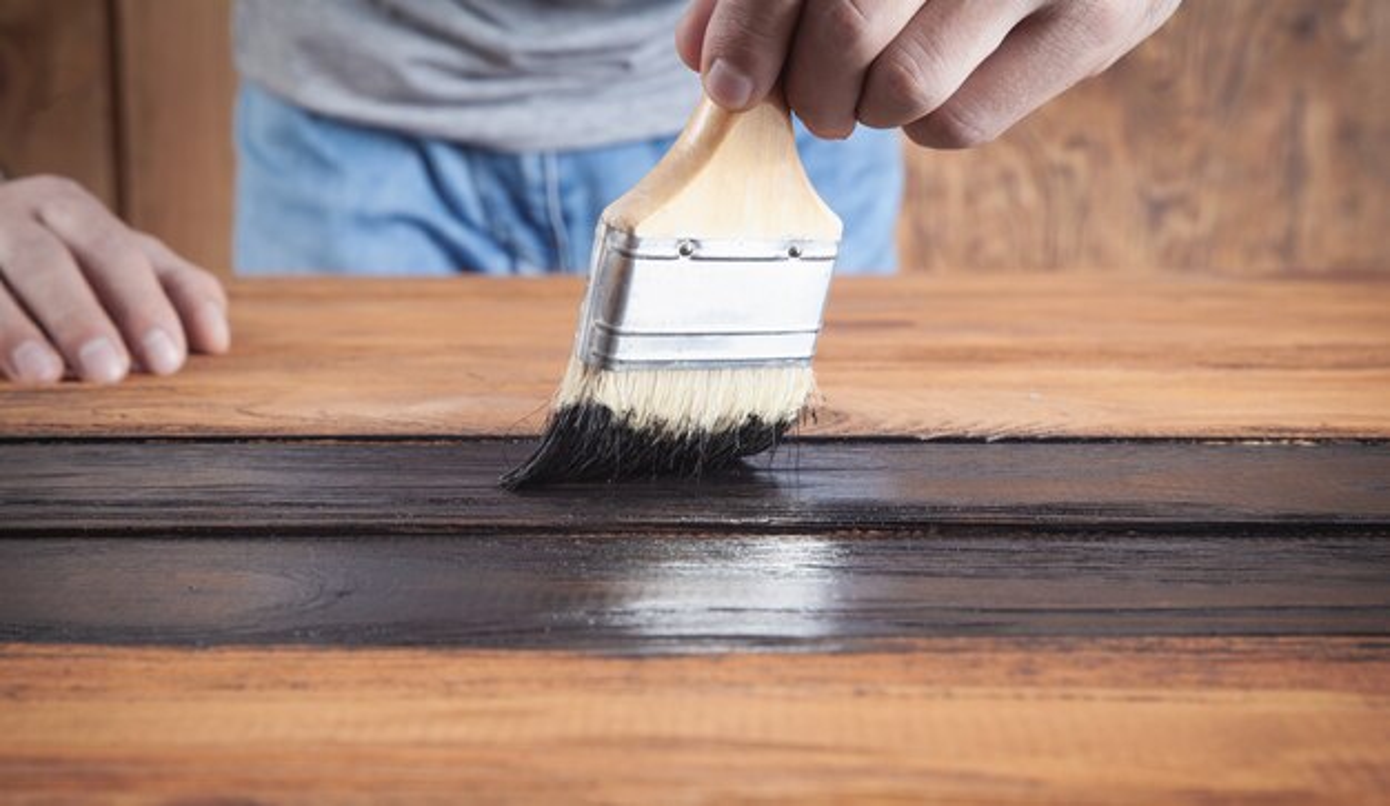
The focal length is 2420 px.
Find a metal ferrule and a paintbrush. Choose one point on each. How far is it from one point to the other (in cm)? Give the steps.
Metal ferrule: pixel (702, 300), depth ≈ 71.9 cm
Paintbrush: pixel (698, 311), depth ≈ 72.0 cm
Gap across the image ≈ 0.4 cm
Depth gap = 72.0 − 71.9 = 0.1 cm
Straight-line distance = √(gap across the image² + depth gap²) = √(0.4² + 0.1²) = 0.4 cm
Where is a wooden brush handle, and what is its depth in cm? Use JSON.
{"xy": [729, 183], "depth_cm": 72.1}
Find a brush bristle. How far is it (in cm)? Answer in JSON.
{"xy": [662, 422], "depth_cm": 72.8}
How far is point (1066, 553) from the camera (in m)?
0.66
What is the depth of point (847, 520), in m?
0.69
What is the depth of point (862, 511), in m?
0.70
